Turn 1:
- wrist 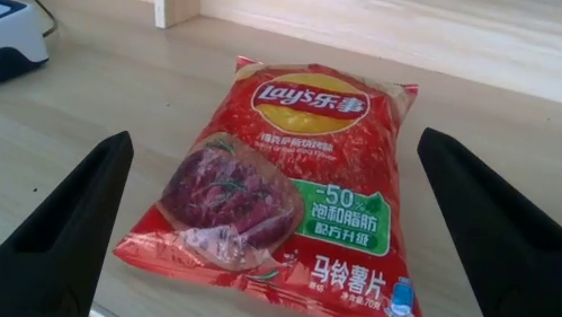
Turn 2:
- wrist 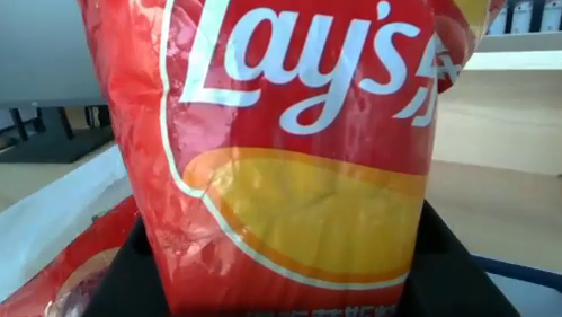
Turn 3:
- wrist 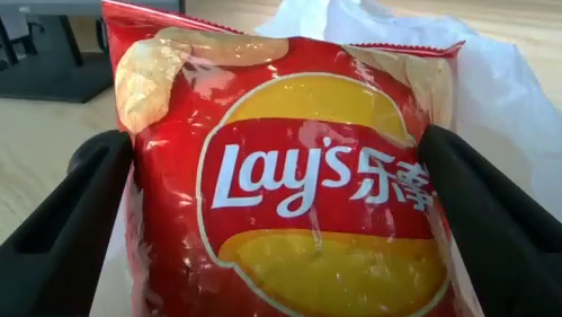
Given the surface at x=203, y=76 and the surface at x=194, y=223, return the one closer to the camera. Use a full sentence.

For the surface at x=203, y=76 versus the surface at x=194, y=223, closer to the camera is the surface at x=194, y=223.

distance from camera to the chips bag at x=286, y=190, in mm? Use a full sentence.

The z-distance from the camera to the chips bag at x=286, y=190 is 91 millimeters.

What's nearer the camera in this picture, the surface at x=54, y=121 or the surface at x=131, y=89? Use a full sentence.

Of the surface at x=54, y=121 and the surface at x=131, y=89, nearest the camera position is the surface at x=131, y=89.

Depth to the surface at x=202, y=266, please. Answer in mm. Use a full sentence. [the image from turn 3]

Seen from the camera, the surface at x=202, y=266 lies at a depth of 86 millimeters.

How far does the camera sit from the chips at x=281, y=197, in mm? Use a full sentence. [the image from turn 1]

In camera coordinates, the chips at x=281, y=197 have a depth of 200 millimeters.

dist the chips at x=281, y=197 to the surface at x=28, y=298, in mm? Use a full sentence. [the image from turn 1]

distance from the chips at x=281, y=197 to the surface at x=28, y=298 is roughly 147 millimeters

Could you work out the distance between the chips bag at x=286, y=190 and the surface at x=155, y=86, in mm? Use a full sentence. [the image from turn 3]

The direct distance between the chips bag at x=286, y=190 and the surface at x=155, y=86 works out to 53 millimeters.

